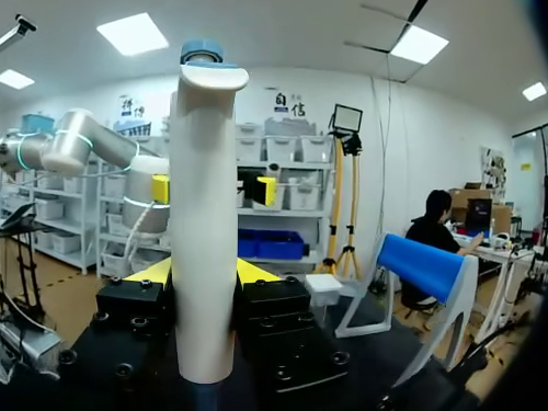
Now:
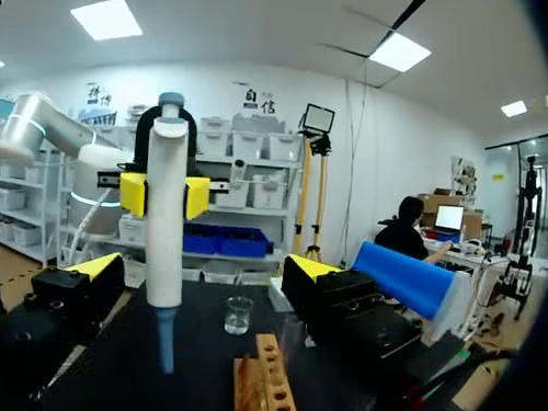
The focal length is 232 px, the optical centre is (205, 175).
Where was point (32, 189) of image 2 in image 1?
[70, 199]
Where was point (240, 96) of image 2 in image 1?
[270, 101]
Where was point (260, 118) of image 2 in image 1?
[291, 122]
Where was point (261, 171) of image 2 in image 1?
[295, 174]
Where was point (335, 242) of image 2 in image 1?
[370, 242]
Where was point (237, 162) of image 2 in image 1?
[271, 166]
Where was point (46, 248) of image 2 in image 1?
[86, 255]
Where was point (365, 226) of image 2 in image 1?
[399, 225]
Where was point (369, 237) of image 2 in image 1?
[401, 234]
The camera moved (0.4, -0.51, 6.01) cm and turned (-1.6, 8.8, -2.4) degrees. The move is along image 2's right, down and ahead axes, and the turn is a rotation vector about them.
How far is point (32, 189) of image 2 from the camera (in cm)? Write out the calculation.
Same point in image 1: (70, 199)
Lens distortion: too large to triangulate
Depth by eye: about 260.9 cm
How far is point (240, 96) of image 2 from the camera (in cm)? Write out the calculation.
Same point in image 1: (270, 101)
Lens distortion: small
Corrected for the turn = (270, 101) rotated by (1.6, -8.8, 2.4) degrees = (236, 98)
Disparity in x = 236 - 240 = -4 px, too small to triangulate
Depth by eye: about 251.2 cm
